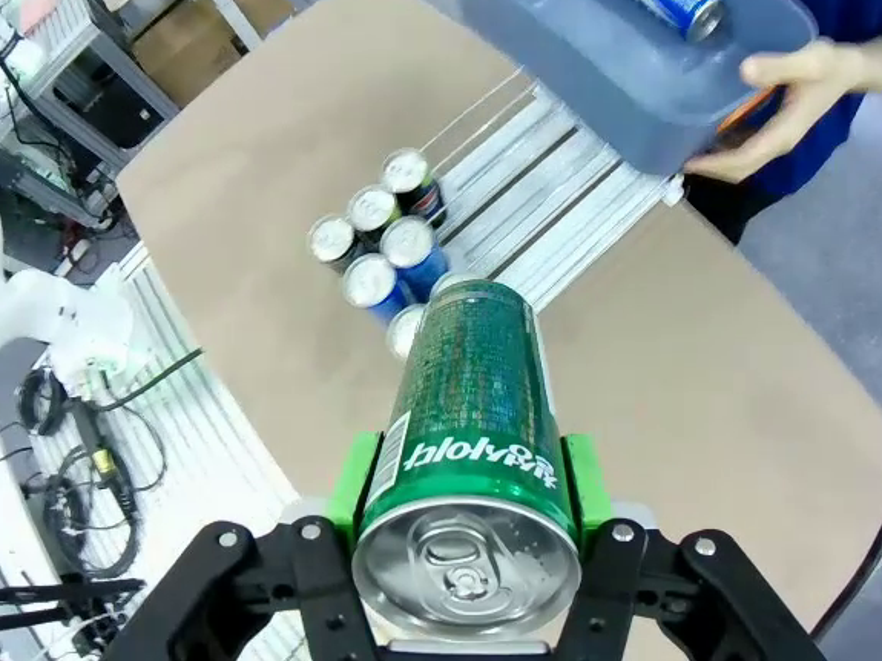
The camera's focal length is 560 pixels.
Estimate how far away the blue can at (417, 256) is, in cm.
53.7
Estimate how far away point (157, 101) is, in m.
1.659
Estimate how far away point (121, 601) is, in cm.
74.8
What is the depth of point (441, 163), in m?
0.712
